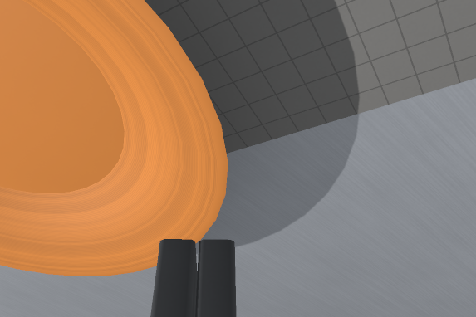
Q1. How far ahead of your fingertips is the plate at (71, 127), counting only the way the gripper faces (metres)?
A1. 0.060 m

Q2. The gripper must shift which way to line up with the plate, left or right?
A2. Left

Q3. Quick one: lateral offset from the jaws to the point at (49, 281) (metres)?
A3. 0.098 m to the left

